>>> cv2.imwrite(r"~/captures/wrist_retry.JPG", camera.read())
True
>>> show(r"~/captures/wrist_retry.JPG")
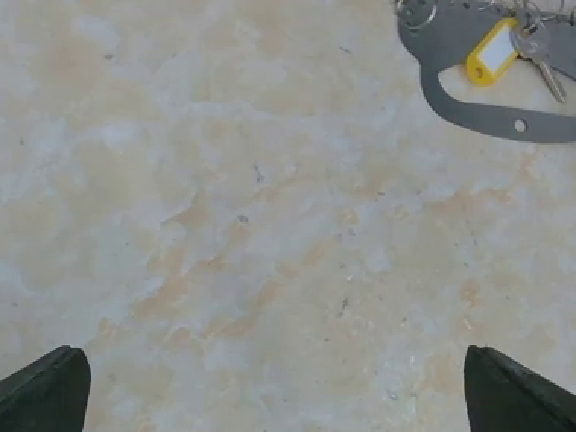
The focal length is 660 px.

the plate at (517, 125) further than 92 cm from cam No.
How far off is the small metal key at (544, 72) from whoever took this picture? ~40.6 cm.
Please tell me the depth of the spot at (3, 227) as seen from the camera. ~31.3 cm.
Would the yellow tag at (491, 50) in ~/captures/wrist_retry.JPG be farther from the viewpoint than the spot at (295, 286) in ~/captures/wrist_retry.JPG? Yes.
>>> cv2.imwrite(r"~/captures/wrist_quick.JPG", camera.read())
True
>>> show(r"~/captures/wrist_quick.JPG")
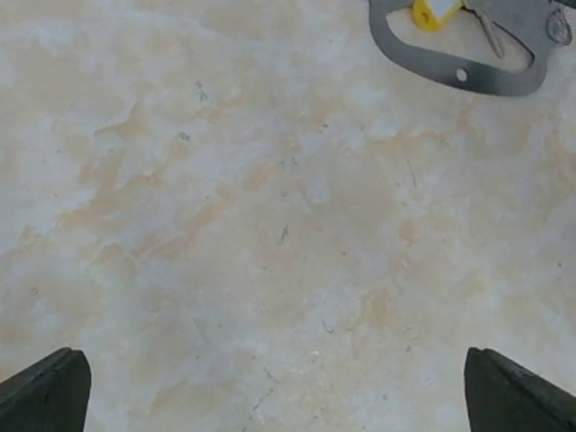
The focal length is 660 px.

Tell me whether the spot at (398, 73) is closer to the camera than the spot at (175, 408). No.
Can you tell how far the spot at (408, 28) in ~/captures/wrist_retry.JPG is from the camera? ~39.2 cm.
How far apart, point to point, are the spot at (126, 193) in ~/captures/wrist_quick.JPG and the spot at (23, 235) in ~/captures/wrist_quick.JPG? ~5.0 cm.
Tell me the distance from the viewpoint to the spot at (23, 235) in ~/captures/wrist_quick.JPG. ~28.6 cm.
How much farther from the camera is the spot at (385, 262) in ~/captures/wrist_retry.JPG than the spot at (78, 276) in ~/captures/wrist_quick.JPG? 6.1 cm.
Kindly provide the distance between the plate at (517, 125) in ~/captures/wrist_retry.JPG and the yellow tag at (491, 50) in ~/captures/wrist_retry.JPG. ~4.6 cm.
